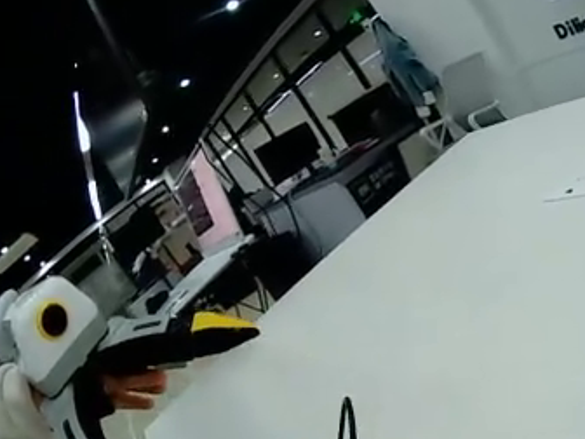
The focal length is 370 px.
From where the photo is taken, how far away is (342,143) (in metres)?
4.312

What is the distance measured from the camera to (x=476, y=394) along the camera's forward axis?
0.221 meters

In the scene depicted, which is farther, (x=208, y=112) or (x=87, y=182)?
(x=208, y=112)

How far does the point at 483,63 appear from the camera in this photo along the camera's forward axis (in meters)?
1.921

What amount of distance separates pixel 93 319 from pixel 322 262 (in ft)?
1.812

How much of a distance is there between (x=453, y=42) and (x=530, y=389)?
2449 mm

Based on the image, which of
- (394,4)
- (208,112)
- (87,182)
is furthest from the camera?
(208,112)

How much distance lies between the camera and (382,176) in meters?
2.329

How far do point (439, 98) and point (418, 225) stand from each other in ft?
6.758

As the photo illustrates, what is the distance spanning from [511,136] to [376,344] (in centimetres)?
68.7

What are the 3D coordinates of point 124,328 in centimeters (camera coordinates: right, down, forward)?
(-13.4, 7.9, 25.9)

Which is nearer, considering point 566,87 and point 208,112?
point 566,87

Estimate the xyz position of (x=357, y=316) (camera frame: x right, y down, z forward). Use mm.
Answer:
(82, 122, 451)

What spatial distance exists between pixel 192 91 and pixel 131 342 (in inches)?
191.42

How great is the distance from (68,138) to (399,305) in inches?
166.86

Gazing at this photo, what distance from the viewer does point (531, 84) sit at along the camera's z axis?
2.929 feet

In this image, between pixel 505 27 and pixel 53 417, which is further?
pixel 505 27

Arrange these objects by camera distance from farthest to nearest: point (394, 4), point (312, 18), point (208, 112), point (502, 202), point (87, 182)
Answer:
1. point (208, 112)
2. point (87, 182)
3. point (312, 18)
4. point (394, 4)
5. point (502, 202)

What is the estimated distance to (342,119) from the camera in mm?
3509

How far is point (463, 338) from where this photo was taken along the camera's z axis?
0.938 ft

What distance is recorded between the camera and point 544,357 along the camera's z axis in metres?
0.206

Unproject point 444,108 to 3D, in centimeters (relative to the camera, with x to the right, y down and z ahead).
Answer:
(100.8, -78.8, 230.2)

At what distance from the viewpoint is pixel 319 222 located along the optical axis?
253.6 cm
